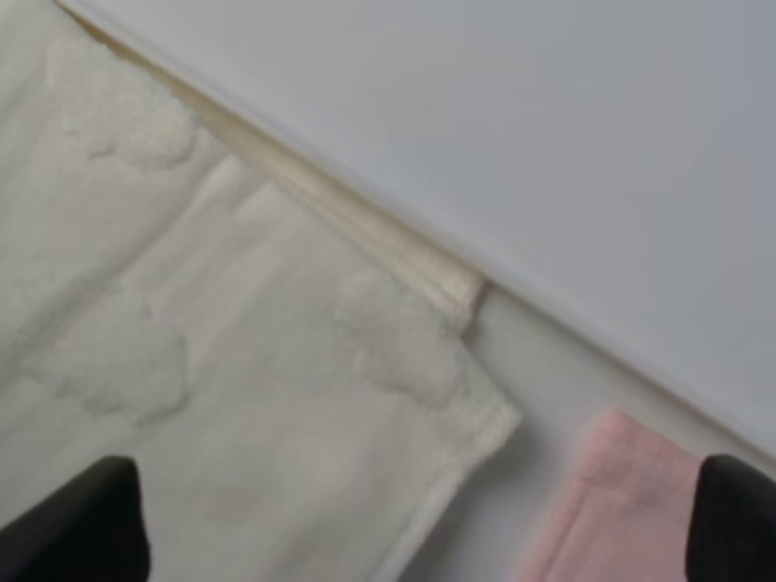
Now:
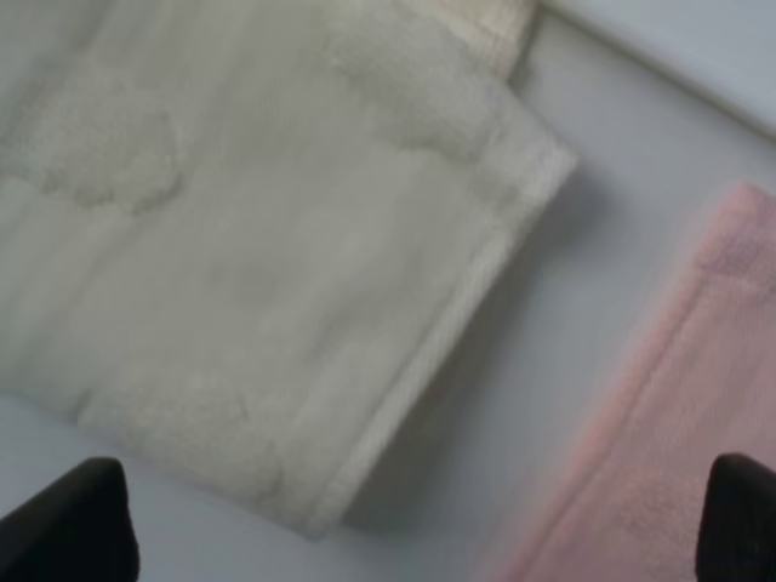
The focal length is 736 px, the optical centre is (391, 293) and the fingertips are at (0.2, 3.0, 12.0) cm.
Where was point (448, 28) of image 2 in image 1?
[424, 295]
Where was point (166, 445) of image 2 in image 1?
out of view
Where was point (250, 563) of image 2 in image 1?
out of view
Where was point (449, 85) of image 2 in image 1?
[428, 346]
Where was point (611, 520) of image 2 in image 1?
out of view
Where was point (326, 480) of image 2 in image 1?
out of view
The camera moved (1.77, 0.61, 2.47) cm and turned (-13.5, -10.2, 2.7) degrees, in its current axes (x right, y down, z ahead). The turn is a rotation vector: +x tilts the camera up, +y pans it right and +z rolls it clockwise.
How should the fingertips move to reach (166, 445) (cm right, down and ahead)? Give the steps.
In image 1: out of view, so can't triangulate
Depth ≈ 16.8 cm
Right of the camera = (x − centre x) × depth / focal length = (166 − 391) × 16.8 / 736 = -5.1 cm
Down from the camera = (y − centre y) × depth / focal length = (445 − 293) × 16.8 / 736 = 3.5 cm
From the fingertips = (right, down, depth) − fingertips = (-5.1, 3.5, 16.8) − (0.2, 3.0, 12.0) = (-5.3, 0.5, 4.8) cm
Between the fingers? no
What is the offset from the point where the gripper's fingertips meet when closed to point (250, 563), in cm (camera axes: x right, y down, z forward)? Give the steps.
In image 1: out of view, so can't triangulate
Depth ≈ 18.1 cm
Right of the camera = (x − centre x) × depth / focal length = (250 − 391) × 18.1 / 736 = -3.5 cm
Down from the camera = (y − centre y) × depth / focal length = (563 − 293) × 18.1 / 736 = 6.6 cm
From the fingertips = (right, down, depth) − fingertips = (-3.5, 6.6, 18.1) − (0.2, 3.0, 12.0) = (-3.7, 3.6, 6.1) cm
Between the fingers? no
